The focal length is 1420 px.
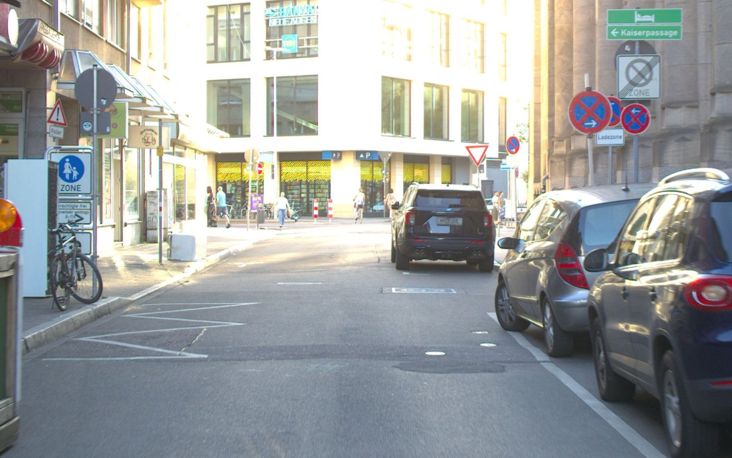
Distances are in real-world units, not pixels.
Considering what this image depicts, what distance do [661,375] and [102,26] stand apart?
2589cm

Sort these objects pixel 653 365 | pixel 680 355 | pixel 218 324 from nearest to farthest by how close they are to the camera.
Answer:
pixel 680 355, pixel 653 365, pixel 218 324

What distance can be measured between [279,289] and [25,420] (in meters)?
14.0

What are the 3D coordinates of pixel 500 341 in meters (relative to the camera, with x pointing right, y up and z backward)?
(1.42, -1.18, -14.95)

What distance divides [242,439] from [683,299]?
2924mm

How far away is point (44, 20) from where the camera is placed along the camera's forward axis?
2499 cm

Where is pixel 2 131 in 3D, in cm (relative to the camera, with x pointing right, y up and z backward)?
(-789, 211, -3075)

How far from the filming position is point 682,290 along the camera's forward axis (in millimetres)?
7981

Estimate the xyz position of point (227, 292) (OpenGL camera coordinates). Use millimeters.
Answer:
(-2156, -981, -22040)

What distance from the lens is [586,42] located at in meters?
37.1

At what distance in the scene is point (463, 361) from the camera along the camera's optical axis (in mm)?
13177

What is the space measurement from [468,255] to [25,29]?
9547 mm

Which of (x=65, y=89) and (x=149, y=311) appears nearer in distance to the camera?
(x=149, y=311)

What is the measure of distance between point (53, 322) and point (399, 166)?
211 feet

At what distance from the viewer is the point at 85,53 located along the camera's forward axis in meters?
29.1

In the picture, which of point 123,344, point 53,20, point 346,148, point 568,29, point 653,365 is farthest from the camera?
point 346,148

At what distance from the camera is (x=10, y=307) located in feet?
28.0

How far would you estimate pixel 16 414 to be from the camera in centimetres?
852

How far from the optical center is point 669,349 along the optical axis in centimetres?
842

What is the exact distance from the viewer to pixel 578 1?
37.0 m

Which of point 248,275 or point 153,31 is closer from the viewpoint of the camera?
point 248,275

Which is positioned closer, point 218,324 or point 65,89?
point 218,324

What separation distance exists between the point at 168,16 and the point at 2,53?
1837 cm
